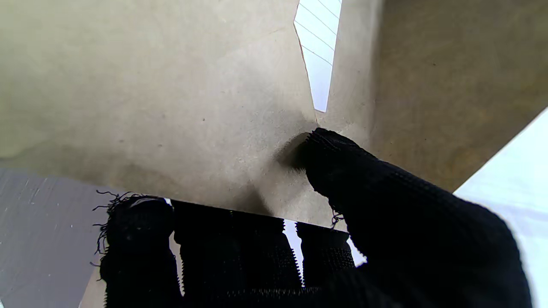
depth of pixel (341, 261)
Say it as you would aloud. Ten centimetres.
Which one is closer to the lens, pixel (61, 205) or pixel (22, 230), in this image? Pixel (22, 230).
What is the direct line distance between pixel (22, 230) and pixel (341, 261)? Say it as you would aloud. Thirty-three centimetres.
